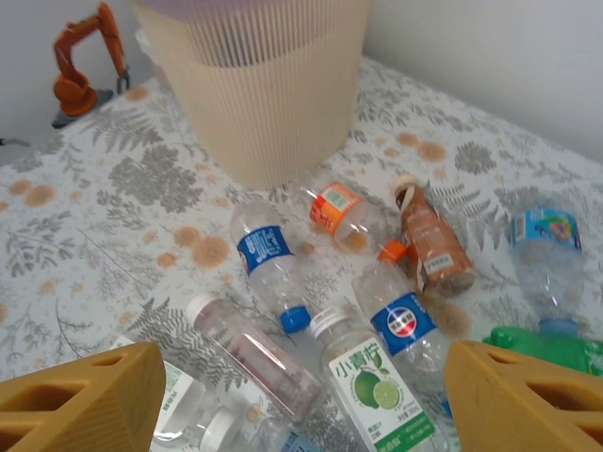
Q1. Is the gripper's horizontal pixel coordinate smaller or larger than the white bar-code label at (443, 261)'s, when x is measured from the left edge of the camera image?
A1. Smaller.

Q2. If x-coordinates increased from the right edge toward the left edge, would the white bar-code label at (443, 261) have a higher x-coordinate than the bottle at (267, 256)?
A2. No.

